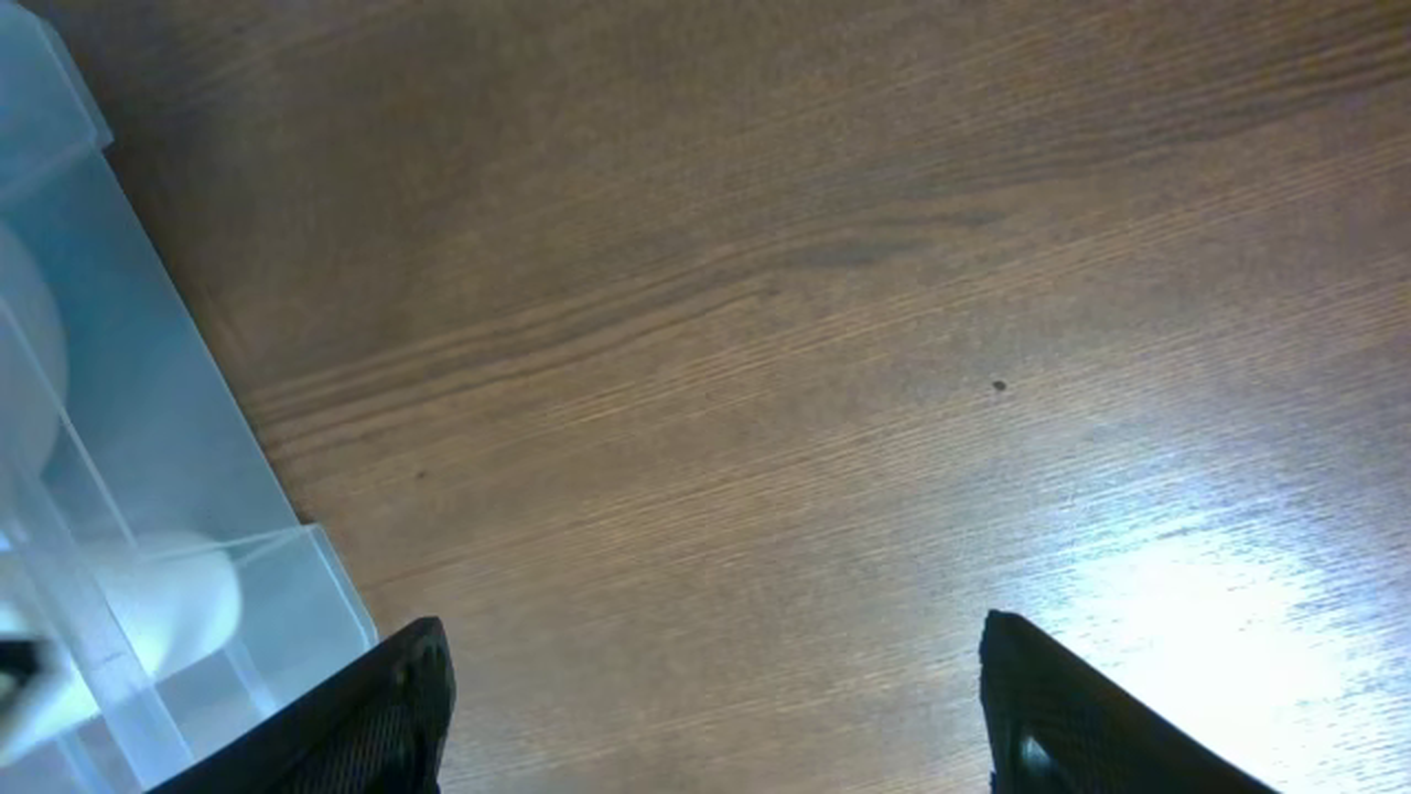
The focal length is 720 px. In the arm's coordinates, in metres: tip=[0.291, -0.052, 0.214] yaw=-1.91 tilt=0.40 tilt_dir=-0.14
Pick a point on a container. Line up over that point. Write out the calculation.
Container: at (223, 570)
Where the gripper would land: (744, 454)
Error right in the image ≈ -0.245 m
Error up in the image ≈ -0.059 m
Image right, in the arm's axes = (cos(yaw), sin(yaw)) = (cos(-1.91), sin(-1.91)) = (-0.333, -0.943)
Image up, in the arm's axes = (-sin(yaw), cos(yaw)) = (0.943, -0.333)
Move = error right × image right + error up × image up = -0.245 × (-0.333, -0.943) + (-0.059) × (0.943, -0.333) = (0.026, 0.251) m
Target = tip + move = (0.291, -0.052) + (0.026, 0.251) = (0.317, 0.199) m
Length of the move = √(0.026² + 0.251²) = 0.252 m
Lined up before moving (within 0.02 m)? 0.252 ≥ 0.02, so no
